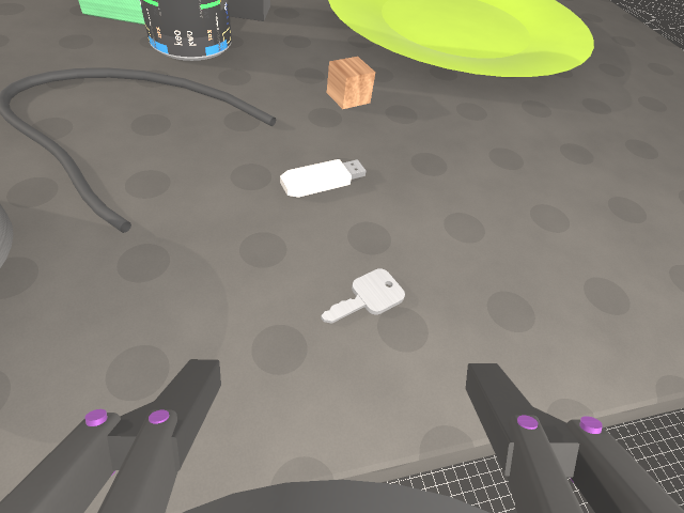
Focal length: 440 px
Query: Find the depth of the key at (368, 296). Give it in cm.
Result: 21.7 cm
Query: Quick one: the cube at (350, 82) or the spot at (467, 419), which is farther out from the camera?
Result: The cube at (350, 82)
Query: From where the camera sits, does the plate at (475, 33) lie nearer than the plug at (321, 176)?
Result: No
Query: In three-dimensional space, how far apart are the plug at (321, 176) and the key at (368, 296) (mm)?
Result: 87 mm
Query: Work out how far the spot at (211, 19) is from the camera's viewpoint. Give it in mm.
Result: 330 mm
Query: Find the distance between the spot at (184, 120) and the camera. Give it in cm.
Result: 29.8 cm
